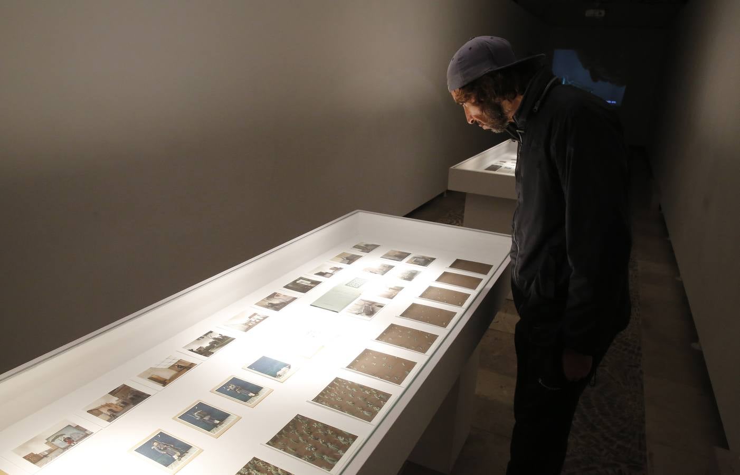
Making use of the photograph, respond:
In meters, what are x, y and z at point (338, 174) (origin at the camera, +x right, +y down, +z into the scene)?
(-0.28, -0.56, 4.37)

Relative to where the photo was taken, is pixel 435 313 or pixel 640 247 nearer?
pixel 435 313

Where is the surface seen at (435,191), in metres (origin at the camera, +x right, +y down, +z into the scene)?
(0.93, -0.65, 6.95)

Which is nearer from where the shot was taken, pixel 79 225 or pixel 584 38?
pixel 79 225

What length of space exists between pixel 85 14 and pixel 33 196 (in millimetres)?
806

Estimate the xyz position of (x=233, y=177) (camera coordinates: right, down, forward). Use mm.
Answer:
(-851, -377, 3074)

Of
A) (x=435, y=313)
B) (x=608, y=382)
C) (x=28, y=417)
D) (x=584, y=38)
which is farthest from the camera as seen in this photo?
(x=584, y=38)

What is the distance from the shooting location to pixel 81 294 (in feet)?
7.47

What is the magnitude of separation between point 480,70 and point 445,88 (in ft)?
18.0

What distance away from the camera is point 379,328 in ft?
5.17

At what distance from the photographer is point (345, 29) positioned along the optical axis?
13.6 ft

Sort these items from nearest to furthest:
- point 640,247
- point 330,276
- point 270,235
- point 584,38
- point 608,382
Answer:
point 330,276
point 608,382
point 270,235
point 640,247
point 584,38

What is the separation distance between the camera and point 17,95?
1.93 m

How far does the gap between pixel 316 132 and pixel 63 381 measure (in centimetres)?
300

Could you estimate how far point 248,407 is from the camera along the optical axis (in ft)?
3.88

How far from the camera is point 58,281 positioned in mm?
2172

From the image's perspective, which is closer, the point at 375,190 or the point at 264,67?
the point at 264,67

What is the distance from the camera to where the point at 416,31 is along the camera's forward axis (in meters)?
5.46

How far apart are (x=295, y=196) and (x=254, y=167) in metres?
0.56

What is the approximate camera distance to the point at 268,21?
126 inches

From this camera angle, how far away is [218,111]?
9.44 feet

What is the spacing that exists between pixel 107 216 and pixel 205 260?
0.72m

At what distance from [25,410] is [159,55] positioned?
1902 mm
